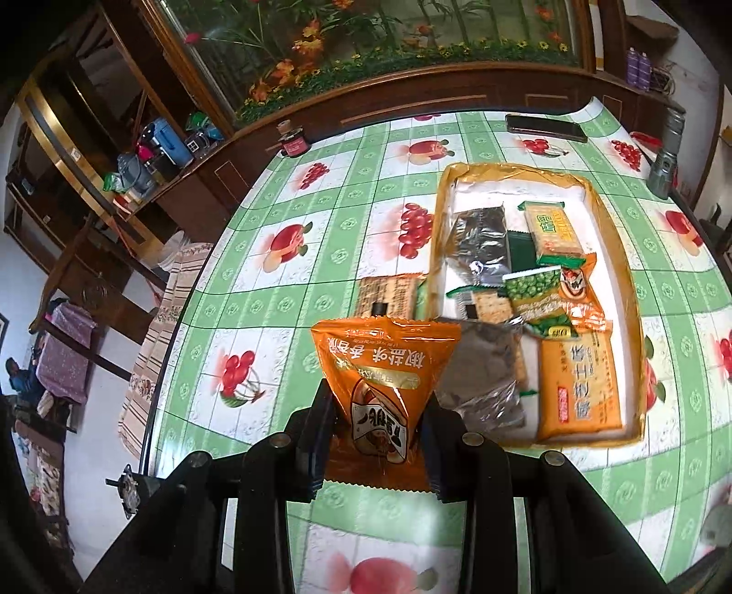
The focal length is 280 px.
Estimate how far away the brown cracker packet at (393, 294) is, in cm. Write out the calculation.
Actual size ≈ 5.9 cm
Edge pixels: (357, 293), (417, 296)
Apparent size = √((417 - 357)² + (296 - 293)²) = 60 px
Depth = focal length × actual size / apparent size = 280 × 5.9 / 60 = 27.5 cm
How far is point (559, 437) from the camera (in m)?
0.159
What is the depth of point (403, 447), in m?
0.092
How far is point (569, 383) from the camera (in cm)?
17.0
